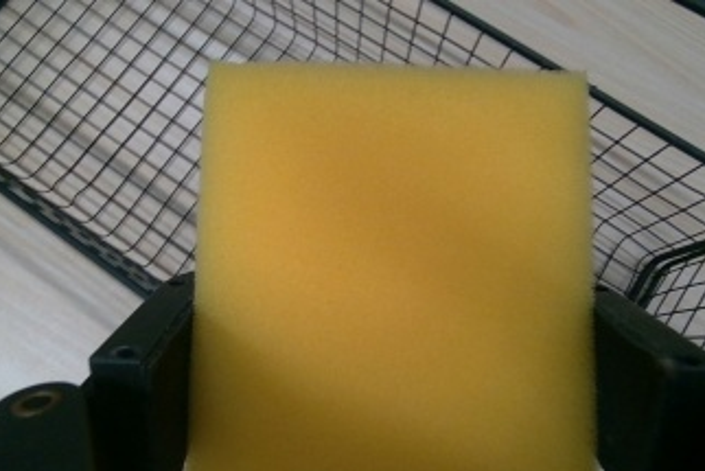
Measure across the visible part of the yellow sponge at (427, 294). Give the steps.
True span ~ 6.6 cm
Opposite edges: (195, 294), (592, 294)
Span in pixels = 592 - 195 = 397 px
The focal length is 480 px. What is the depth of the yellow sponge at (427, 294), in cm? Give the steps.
Depth = focal length * true span / span in pixels = 480 * 6.6 / 397 = 8.0 cm
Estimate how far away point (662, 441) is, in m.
0.066
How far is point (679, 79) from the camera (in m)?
0.248
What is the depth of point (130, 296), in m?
0.229
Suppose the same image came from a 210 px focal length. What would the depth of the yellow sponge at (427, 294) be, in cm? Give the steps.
Depth = focal length * true span / span in pixels = 210 * 6.6 / 397 = 3.5 cm
